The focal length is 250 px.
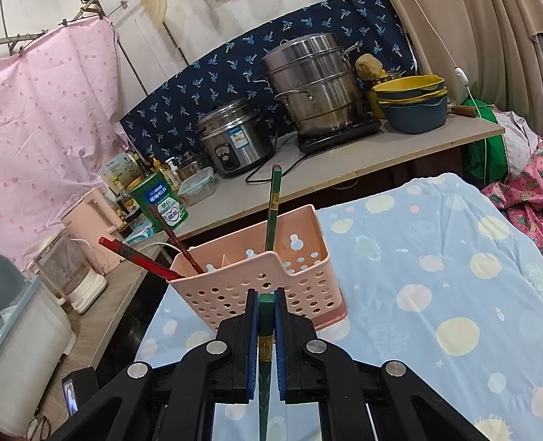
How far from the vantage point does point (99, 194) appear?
0.639 m

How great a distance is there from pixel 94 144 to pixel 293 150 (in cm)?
91.8

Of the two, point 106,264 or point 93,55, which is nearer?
point 106,264

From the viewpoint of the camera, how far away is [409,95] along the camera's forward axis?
54.9 cm

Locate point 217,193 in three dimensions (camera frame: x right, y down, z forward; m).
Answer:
(-0.191, -0.096, 0.895)

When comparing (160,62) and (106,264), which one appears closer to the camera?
(106,264)

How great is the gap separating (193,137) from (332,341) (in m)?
1.171

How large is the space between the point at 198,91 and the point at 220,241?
0.994 m

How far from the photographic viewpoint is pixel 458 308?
23.4 cm

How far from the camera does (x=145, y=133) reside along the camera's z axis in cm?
117.4

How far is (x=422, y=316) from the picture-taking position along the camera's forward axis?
25.2cm

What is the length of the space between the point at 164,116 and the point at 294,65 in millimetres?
760

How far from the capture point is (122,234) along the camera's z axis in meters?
0.920

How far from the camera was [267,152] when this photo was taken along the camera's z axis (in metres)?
0.956

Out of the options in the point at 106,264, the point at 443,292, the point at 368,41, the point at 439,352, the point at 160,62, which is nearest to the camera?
the point at 439,352

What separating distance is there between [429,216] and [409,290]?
166 millimetres

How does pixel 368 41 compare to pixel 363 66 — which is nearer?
pixel 363 66

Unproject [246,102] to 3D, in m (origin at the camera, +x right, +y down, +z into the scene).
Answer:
(-0.091, -0.441, 0.881)

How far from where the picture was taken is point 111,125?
1.042 meters

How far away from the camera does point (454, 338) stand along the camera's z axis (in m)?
0.207

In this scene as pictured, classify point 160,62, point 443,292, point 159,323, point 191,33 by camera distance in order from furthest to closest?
point 160,62 → point 191,33 → point 159,323 → point 443,292

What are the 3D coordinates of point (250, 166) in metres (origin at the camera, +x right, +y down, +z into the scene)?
(-0.077, -0.199, 0.936)

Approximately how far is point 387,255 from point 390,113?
0.493 meters
